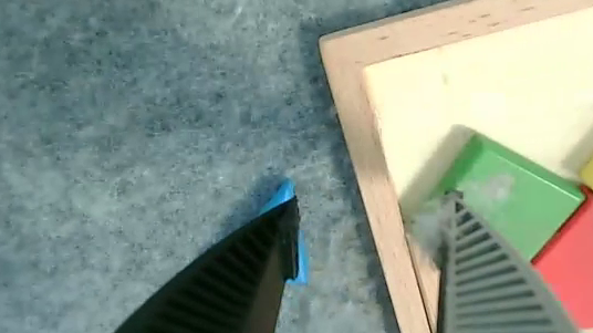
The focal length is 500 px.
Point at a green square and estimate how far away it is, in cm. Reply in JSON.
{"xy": [526, 201], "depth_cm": 14.1}
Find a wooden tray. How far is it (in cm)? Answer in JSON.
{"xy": [540, 63], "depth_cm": 13.4}
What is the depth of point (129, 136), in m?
0.152
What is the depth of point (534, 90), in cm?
13.7
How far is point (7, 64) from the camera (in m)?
0.145
